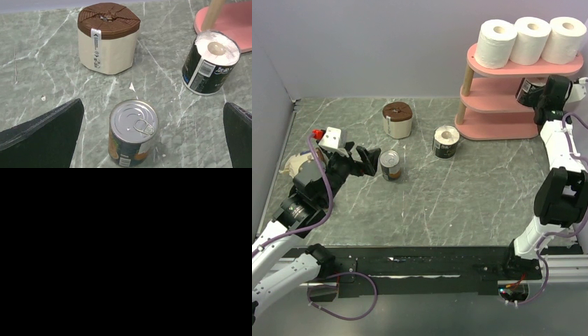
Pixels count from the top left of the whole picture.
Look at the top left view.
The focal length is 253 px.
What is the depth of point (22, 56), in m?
0.541
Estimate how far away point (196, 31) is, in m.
0.674
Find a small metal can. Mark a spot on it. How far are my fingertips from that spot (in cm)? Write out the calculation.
Where the fingertips would meet: at (151, 107), depth ≈ 14.9 cm
Small metal can: at (134, 132), depth ≈ 36.6 cm
Ahead = object depth − fingertip depth = 36.6 − 14.9 = 21.7 cm
Right of the fingertips ≈ -3.4 cm
Down from the fingertips ≈ 6.3 cm
Total distance = √(ahead² + right² + down²) = √(21.7² + (-3.4)² + 6.3²) = 22.9 cm
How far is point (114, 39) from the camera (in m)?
0.484
